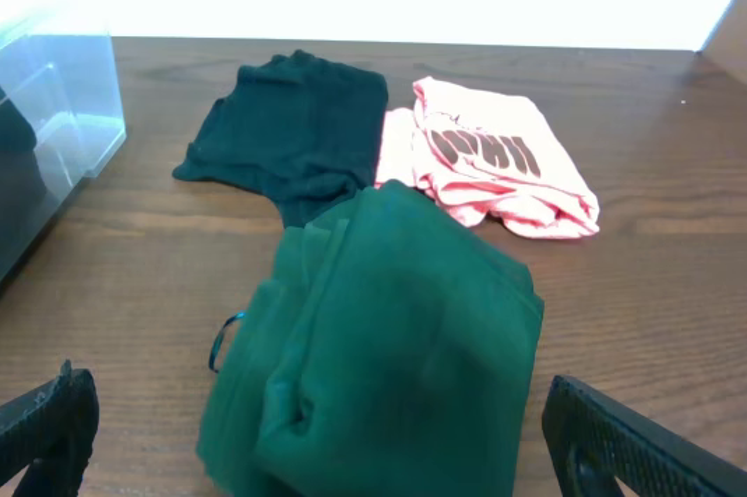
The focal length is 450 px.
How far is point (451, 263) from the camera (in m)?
0.213
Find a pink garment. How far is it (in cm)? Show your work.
Location: (471, 148)
Endpoints: (383, 137), (582, 179)
Size in the image = √((582 − 383)² + (179 − 137)²) = 203 px
True size ≈ 15.6 cm
Depth = focal length × true size / size in the image = 450 × 15.6 / 203 = 34.6 cm
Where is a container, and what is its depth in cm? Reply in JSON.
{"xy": [3, 122], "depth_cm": 24.6}
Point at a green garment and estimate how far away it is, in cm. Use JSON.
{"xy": [366, 405], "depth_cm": 16.9}
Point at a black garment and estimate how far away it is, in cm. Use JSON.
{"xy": [285, 143], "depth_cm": 36.5}
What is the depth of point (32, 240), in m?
0.304
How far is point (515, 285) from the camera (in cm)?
23.6
